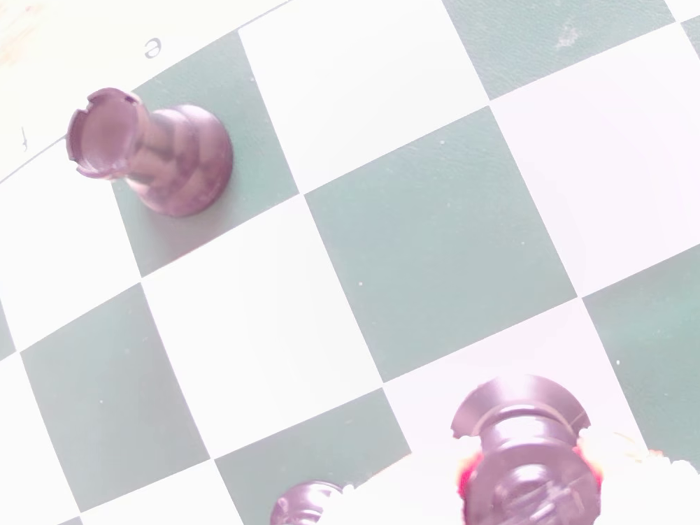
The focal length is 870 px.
Q: I'd like the distance from the camera to pixel [332, 160]. Measure in centimeters. Answer in JSON.
A: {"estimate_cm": 15.6}
Q: Pixel [105, 193] is less than 26 cm from camera, true? Answer in JSON.
A: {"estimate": true}
Q: Can you tell if pixel [94, 5] is more than 40 cm away from the camera? Answer in JSON.
A: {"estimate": false}
Q: distance camera pixel [462, 81]
Measure in centimeters. Answer in JSON.
A: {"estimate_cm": 15.0}
Q: Pixel [54, 396] is how far from pixel [462, 81], in centimeters? Answer in JSON.
A: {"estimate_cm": 10.6}
